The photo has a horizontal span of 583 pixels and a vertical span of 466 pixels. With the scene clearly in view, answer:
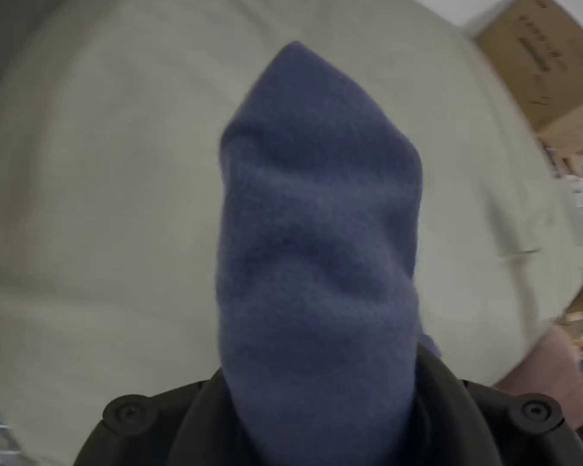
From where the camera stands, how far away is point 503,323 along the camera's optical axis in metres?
0.259

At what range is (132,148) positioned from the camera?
0.638 ft

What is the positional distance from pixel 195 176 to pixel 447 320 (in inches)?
12.02

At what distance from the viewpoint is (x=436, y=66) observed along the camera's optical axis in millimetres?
398

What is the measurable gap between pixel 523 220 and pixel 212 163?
0.552 meters

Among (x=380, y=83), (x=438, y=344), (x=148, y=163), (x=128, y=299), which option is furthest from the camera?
(x=380, y=83)

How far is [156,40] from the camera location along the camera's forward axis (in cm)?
22.6

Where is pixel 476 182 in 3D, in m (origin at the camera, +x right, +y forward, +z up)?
(0.297, 0.315, 0.080)

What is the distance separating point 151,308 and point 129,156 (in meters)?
0.135

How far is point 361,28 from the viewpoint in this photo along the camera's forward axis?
0.350 meters

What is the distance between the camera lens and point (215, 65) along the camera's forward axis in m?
0.238

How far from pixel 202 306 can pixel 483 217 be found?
0.388 m

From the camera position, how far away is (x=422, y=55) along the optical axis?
0.393 metres

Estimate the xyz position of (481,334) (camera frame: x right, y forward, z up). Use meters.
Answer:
(0.246, 0.243, -0.142)

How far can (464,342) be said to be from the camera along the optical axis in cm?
23.4

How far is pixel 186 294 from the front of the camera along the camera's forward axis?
0.182 m

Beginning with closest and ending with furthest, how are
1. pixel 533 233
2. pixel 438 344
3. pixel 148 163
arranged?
pixel 148 163
pixel 438 344
pixel 533 233

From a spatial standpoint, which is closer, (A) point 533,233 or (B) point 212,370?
(B) point 212,370

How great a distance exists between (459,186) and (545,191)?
0.507 metres

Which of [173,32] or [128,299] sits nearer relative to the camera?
[128,299]

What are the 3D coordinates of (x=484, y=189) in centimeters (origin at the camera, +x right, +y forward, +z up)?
(31.9, 31.8, 6.9)

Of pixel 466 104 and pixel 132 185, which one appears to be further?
pixel 466 104

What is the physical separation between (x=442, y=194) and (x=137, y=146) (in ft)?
1.174
